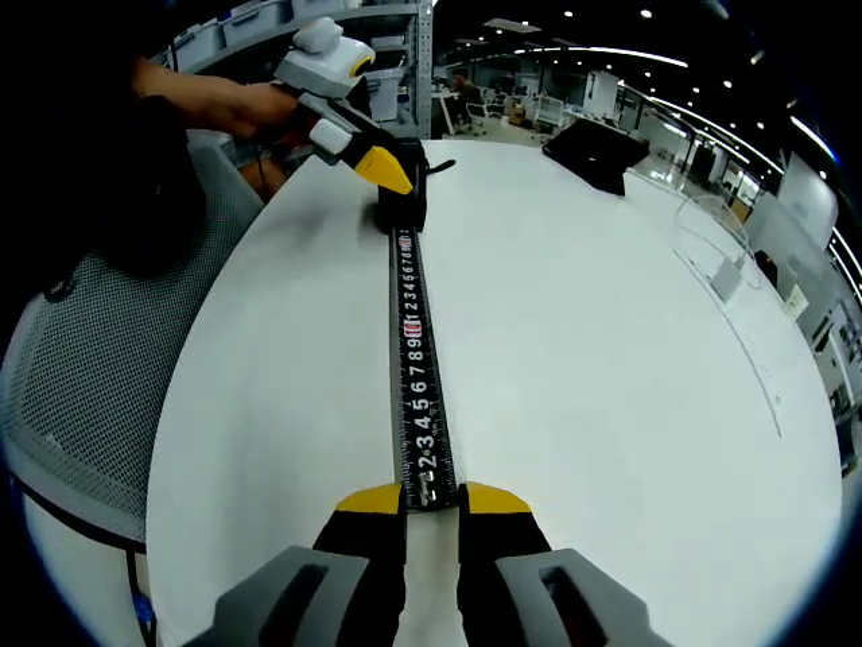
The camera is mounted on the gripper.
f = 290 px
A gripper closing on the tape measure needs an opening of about 1 inch.
